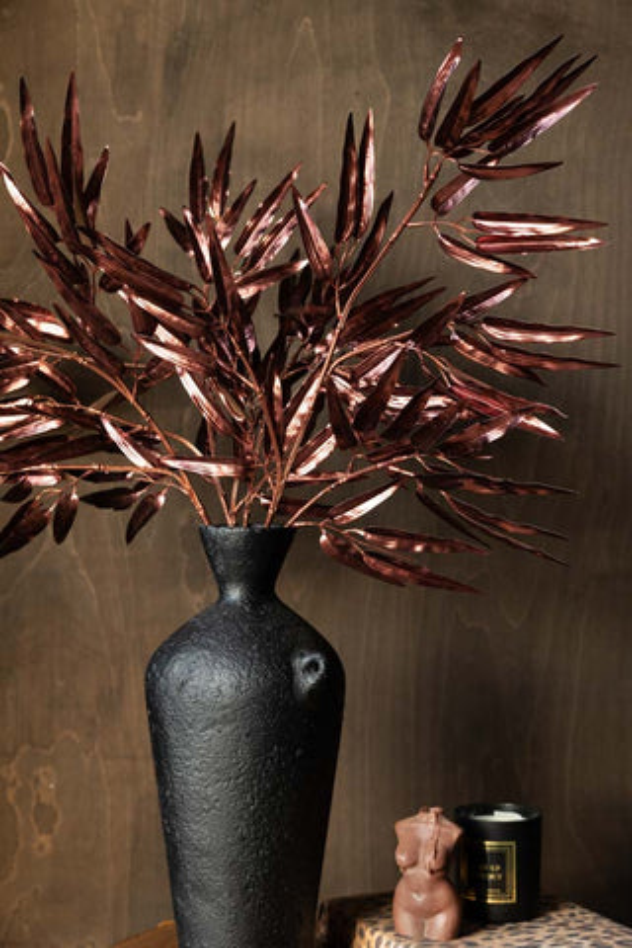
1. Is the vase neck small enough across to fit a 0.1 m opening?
yes
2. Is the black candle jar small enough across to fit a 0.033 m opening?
no
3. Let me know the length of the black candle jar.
0.09 m
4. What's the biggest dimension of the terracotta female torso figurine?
0.10 m
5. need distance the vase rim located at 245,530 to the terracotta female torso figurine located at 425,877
0.31 m
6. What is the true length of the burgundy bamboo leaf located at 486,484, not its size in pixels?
0.12 m
